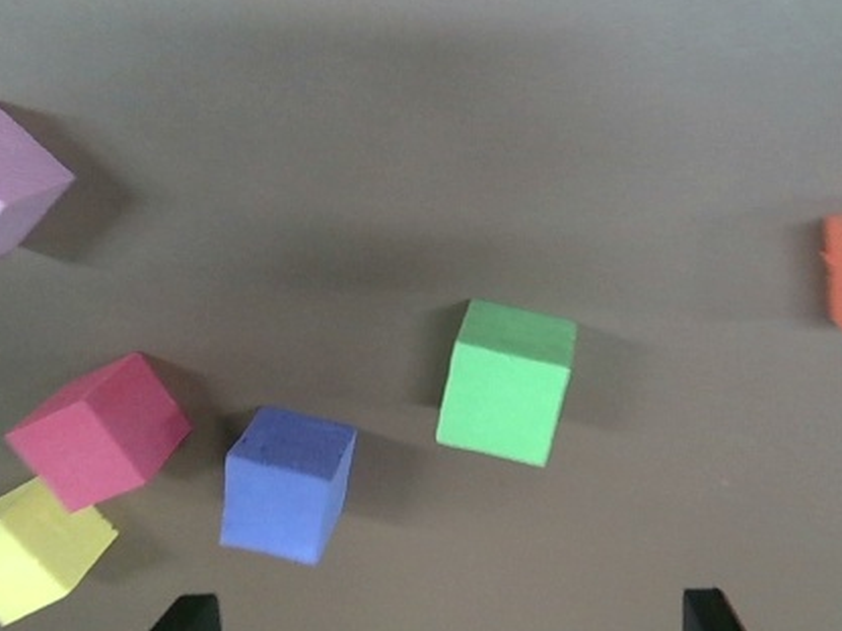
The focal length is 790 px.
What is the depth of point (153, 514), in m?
0.52
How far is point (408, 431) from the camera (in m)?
0.48
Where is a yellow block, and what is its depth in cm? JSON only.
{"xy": [21, 556], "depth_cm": 47.1}
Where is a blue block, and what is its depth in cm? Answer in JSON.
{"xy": [291, 463], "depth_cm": 43.9}
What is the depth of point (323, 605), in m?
0.54
